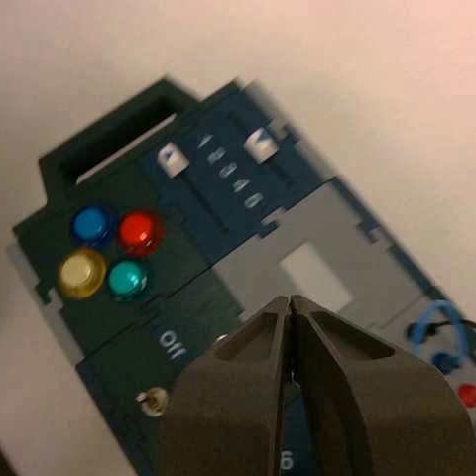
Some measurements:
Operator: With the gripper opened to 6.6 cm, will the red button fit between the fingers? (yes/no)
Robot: Yes.
